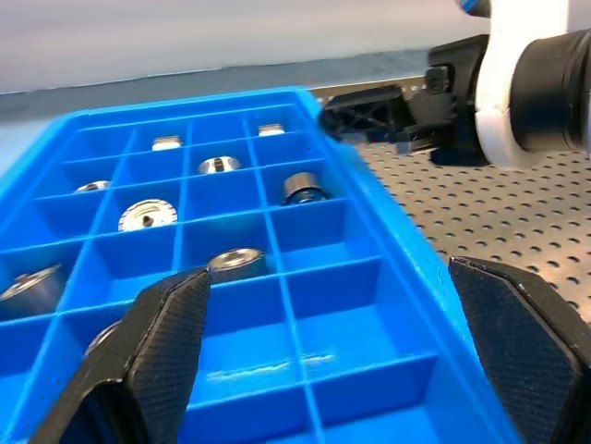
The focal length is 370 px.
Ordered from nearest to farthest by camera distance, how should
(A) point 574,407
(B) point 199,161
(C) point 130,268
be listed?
1. (A) point 574,407
2. (C) point 130,268
3. (B) point 199,161

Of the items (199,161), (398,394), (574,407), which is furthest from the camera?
(199,161)

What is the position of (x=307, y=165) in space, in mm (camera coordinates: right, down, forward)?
(9, -43, 269)

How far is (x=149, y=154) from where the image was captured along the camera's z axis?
0.944ft

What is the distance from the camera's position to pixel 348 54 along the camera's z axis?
28.47 inches

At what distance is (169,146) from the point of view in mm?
314

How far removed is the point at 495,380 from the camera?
83mm

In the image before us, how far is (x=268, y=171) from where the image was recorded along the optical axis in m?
0.26

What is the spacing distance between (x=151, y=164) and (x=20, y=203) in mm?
92

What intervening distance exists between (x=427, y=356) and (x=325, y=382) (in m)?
0.04

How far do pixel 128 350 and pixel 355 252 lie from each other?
0.18 metres

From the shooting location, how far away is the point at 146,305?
0.07 metres

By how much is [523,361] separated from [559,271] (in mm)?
214

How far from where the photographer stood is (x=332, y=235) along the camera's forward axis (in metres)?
0.25

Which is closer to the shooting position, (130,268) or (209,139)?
(130,268)

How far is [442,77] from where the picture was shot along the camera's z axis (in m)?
0.18

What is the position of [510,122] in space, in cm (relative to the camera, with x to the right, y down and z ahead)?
(9.6, -4.5, 16.2)

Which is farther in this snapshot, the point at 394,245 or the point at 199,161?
the point at 199,161

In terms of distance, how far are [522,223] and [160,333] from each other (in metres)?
0.30

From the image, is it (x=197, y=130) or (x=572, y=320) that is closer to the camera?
(x=572, y=320)

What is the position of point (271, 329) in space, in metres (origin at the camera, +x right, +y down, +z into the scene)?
(-0.013, 0.058, 0.200)

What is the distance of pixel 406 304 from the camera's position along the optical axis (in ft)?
0.55

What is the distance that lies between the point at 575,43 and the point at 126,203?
260 millimetres
